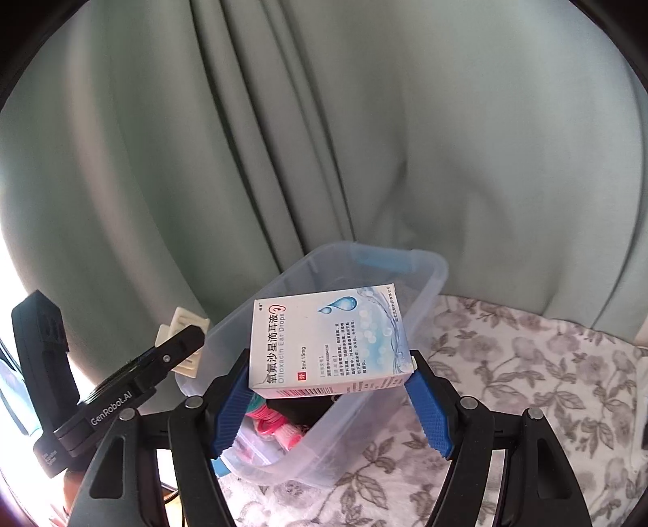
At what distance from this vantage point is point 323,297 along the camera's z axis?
0.115 metres

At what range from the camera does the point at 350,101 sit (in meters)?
0.294

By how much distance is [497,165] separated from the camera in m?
0.228

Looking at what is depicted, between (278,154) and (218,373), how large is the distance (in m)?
0.323

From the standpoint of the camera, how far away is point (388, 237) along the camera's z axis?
454 millimetres

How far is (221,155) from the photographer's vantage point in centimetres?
27.7

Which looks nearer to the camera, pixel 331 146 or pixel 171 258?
pixel 171 258

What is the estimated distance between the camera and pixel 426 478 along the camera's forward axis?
20.3 cm

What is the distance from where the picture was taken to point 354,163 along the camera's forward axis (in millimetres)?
367

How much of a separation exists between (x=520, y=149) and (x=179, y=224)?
0.445 metres

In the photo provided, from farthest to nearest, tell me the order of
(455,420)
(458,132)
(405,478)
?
(458,132)
(405,478)
(455,420)

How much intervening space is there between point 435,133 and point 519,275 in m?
0.246

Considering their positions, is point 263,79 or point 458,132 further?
point 263,79

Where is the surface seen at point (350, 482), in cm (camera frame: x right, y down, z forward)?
(2.7, 23.4, 22.6)

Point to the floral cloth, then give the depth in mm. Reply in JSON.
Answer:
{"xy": [527, 385], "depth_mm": 240}

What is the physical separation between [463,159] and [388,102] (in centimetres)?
12.9

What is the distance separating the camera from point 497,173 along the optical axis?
0.236m

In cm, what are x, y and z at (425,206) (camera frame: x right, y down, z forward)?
(15.5, -12.6, 36.3)
